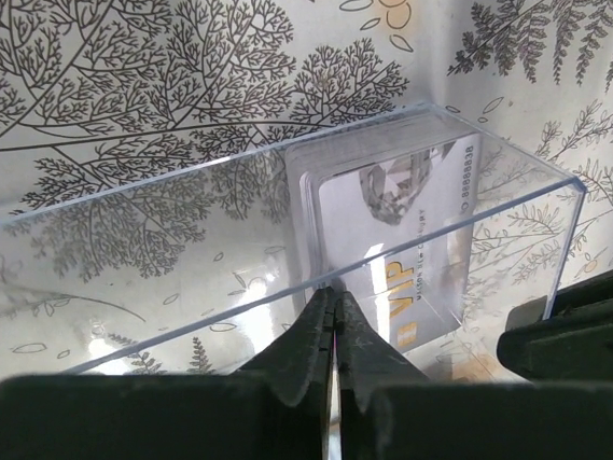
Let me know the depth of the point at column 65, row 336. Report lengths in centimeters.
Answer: approximately 15.1 cm
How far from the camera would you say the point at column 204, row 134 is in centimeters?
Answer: approximately 13.3 cm
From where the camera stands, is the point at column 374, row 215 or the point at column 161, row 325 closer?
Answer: the point at column 374, row 215
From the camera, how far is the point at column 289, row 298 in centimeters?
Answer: approximately 17.7 cm
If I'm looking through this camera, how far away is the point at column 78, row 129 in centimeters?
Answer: approximately 12.1 cm
